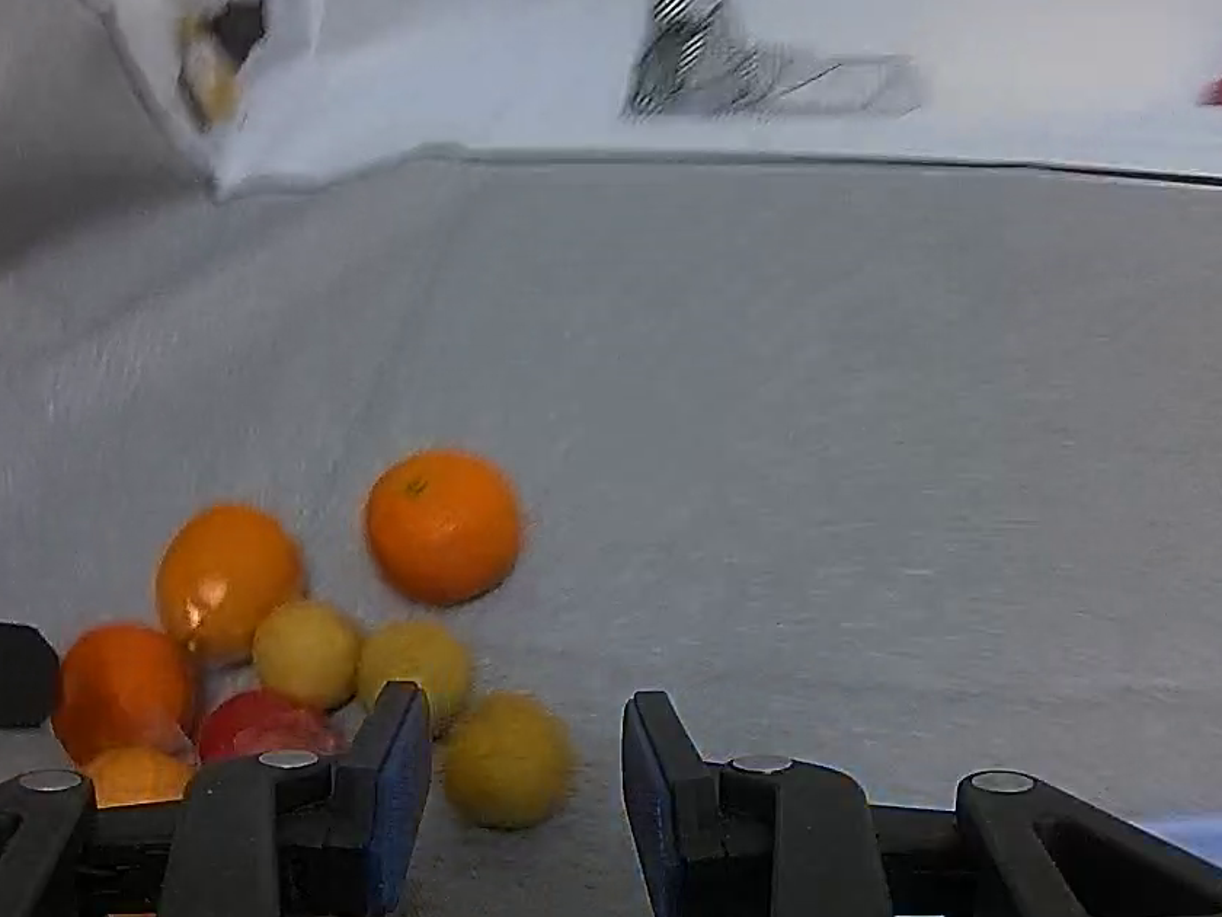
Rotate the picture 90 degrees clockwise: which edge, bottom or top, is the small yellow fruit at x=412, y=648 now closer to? top
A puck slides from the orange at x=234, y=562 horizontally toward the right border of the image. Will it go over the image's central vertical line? yes
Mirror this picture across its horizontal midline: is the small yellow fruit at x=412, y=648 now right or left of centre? left
